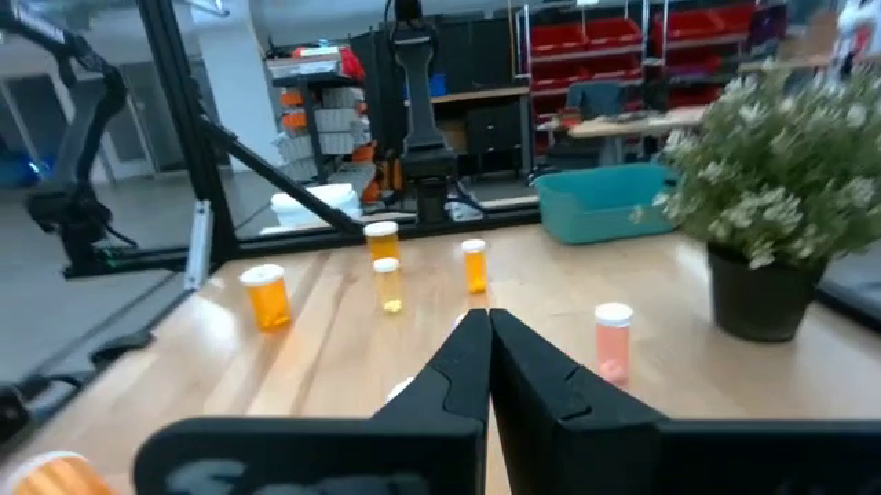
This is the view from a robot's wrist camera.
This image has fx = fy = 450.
Operator: Put a dot at the midpoint of the pink bottle near (613, 314) and the plant: is the pink bottle near (613, 314) to the dot's left or right?
Robot: left
Operator: Turned a quarter turn counterclockwise, would the pink bottle near (613, 314) sit above the plant in the picture?
Robot: no
Operator: If the robot must leave behind whichever item appears nearer the bottom of the photo, which of the plant or the pink bottle near (613, 314) does it take?
Robot: the plant
